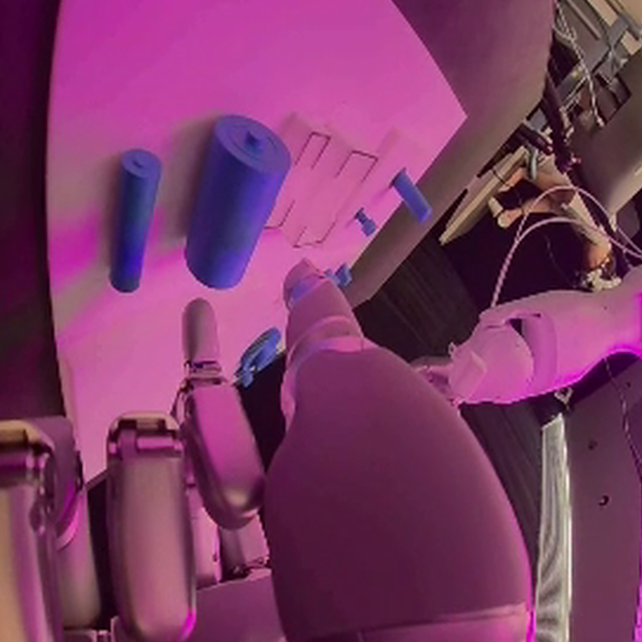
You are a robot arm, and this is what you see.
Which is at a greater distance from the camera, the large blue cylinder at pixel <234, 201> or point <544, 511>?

point <544, 511>

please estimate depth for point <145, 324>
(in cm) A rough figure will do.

around 17cm

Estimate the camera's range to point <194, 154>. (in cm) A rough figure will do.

around 12cm

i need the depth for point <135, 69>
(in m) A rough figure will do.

around 0.08m

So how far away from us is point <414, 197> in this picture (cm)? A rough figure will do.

around 28cm

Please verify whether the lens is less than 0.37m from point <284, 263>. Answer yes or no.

yes

